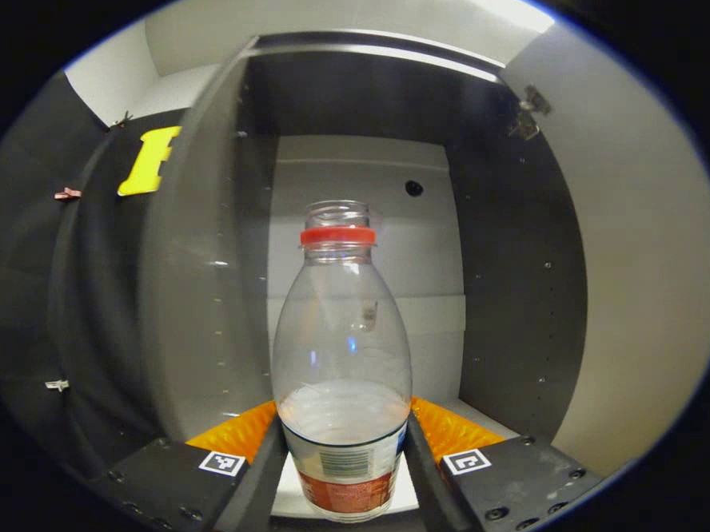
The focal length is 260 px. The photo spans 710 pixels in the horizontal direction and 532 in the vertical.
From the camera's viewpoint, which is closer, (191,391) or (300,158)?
(191,391)

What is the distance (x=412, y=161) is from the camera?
49.2 cm

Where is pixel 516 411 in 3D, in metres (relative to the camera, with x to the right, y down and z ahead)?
(0.233, 0.229, 0.251)

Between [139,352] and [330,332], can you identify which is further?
[139,352]

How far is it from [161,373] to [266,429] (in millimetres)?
69

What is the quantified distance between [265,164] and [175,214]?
283 mm

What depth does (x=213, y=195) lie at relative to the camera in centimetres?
18.3

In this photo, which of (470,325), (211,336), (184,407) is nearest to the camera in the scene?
(184,407)

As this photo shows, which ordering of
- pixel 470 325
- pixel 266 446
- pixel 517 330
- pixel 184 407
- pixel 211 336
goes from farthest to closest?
pixel 470 325 > pixel 517 330 > pixel 211 336 > pixel 184 407 > pixel 266 446

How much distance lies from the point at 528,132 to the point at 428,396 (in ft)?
1.709

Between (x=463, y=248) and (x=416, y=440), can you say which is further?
(x=463, y=248)

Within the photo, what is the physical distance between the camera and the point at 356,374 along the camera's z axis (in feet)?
0.280

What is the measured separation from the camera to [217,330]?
0.187 meters

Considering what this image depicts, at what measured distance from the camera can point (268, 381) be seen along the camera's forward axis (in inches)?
13.75

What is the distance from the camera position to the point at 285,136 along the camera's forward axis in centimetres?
46.4

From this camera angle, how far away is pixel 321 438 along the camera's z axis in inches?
3.07

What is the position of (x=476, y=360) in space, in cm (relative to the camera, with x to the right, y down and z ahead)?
(21.5, 18.6, 38.5)

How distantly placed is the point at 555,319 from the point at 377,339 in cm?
26.4

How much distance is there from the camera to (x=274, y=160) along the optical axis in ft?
1.435

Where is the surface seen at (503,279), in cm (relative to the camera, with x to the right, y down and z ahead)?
(22.2, 2.0, 33.6)

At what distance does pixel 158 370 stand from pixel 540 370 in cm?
37.5

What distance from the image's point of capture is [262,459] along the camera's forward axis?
0.221 feet

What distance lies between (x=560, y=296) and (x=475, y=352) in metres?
0.220
